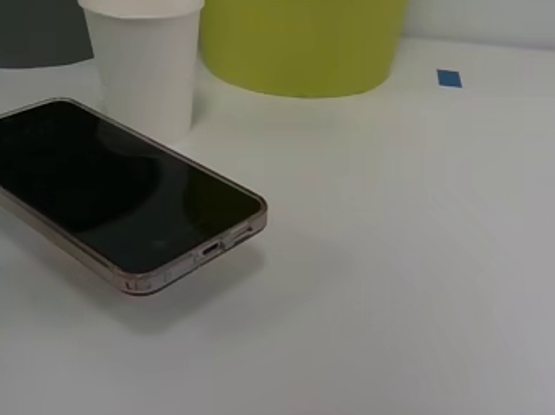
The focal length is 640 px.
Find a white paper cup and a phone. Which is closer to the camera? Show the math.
White paper cup: at (144, 49), depth ≈ 35.6 cm
Phone: at (139, 215), depth ≈ 27.2 cm
Compare the depths: 27.2 < 35.6
Closer: phone
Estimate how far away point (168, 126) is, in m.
0.400
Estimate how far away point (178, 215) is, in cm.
27.4
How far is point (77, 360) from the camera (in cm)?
25.6
